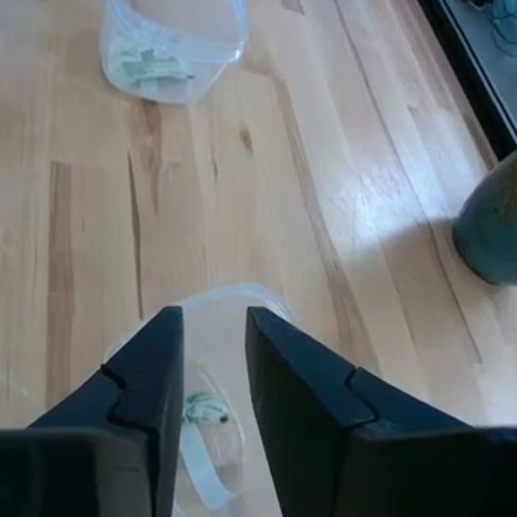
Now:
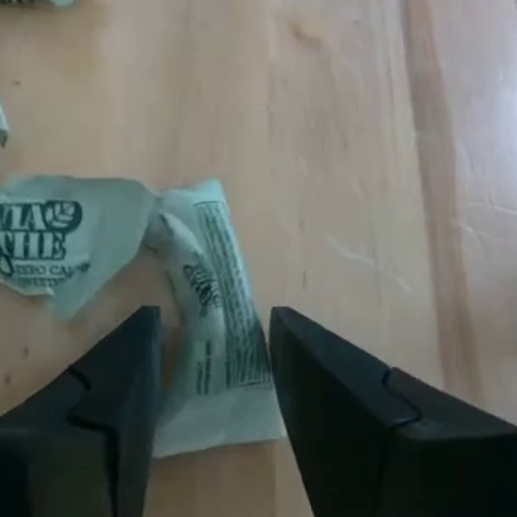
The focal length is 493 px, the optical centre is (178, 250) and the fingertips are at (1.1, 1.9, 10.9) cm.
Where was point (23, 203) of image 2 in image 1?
out of view
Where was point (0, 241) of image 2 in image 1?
out of view
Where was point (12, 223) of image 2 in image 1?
out of view
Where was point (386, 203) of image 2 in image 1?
[21, 339]
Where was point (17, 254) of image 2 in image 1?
out of view
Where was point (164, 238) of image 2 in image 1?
out of view
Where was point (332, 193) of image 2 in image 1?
out of view
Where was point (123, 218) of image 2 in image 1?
out of view
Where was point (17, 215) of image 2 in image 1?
out of view
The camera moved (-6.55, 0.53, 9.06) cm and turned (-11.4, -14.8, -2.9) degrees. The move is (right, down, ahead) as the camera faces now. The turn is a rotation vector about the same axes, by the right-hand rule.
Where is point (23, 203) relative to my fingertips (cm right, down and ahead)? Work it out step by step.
Match in image 1: out of view, so can't triangulate
Estimated depth ~ 9.9 cm
Right of the camera = (x - centre x) * depth / focal length = (23 - 178) * 9.9 / 493 = -3.1 cm
Down from the camera = (y - centre y) * depth / focal length = (203 - 250) * 9.9 / 493 = -0.9 cm
From the fingertips = (right, down, depth) - fingertips = (-3.1, -0.9, 9.9) - (1.1, 1.9, 10.9) = (-4.2, -2.8, -1.0) cm
Would closing now pinch that exact spot? no
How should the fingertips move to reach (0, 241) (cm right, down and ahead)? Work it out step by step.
Match in image 1: out of view, so can't triangulate
Estimated depth ~ 9.8 cm
Right of the camera = (x - centre x) * depth / focal length = (0 - 178) * 9.8 / 493 = -3.5 cm
Down from the camera = (y - centre y) * depth / focal length = (241 - 250) * 9.8 / 493 = -0.2 cm
From the fingertips = (right, down, depth) - fingertips = (-3.5, -0.2, 9.8) - (1.1, 1.9, 10.9) = (-4.6, -2.1, -1.1) cm
Would closing now pinch that exact spot? no
